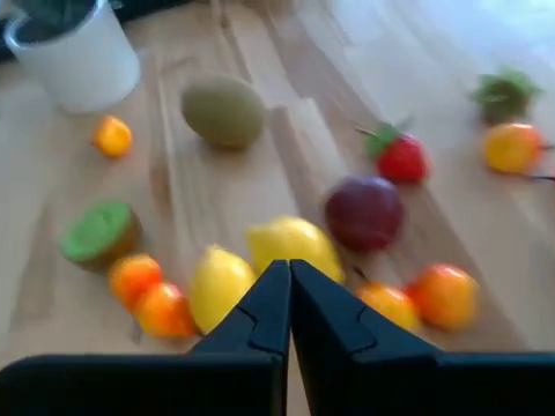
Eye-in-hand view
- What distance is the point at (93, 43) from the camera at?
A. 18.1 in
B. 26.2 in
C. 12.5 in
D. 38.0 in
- C. 12.5 in
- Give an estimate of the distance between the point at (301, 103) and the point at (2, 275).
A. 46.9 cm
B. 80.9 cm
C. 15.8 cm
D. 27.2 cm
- D. 27.2 cm
